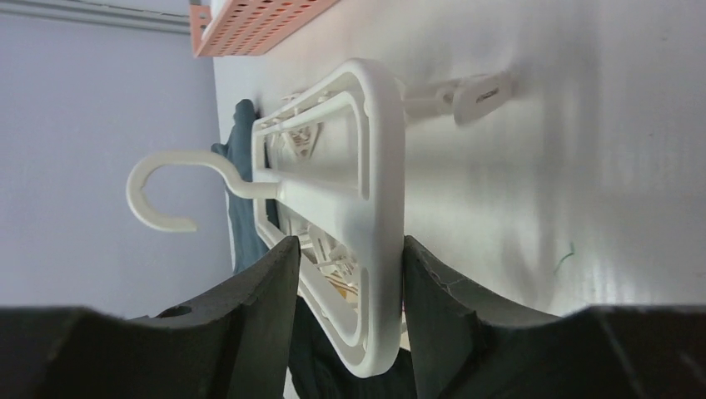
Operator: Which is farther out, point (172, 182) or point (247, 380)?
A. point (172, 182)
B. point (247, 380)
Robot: A
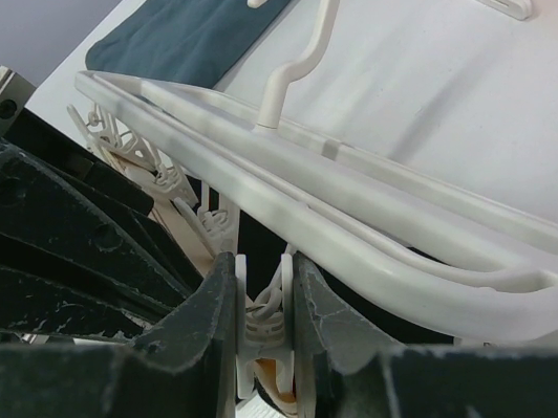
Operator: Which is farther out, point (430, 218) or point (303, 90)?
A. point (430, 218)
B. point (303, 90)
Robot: B
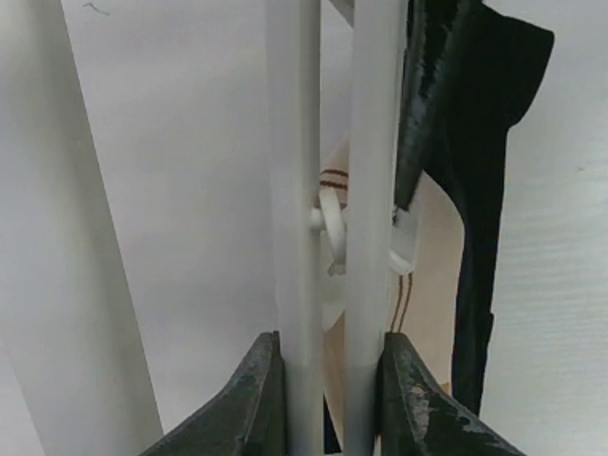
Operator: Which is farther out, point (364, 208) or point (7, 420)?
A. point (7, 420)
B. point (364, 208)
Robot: A
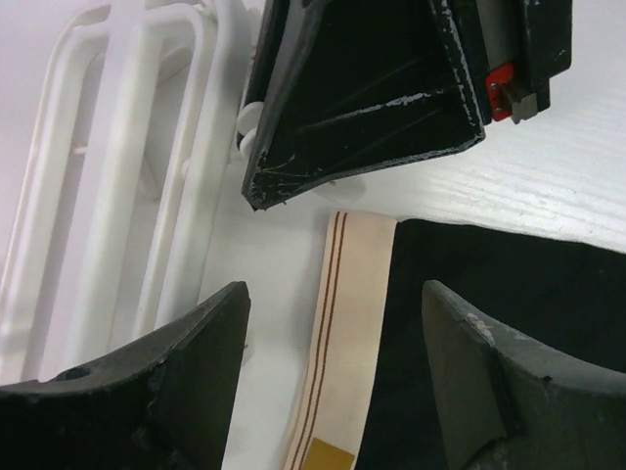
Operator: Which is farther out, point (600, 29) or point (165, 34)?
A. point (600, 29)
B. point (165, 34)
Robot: A
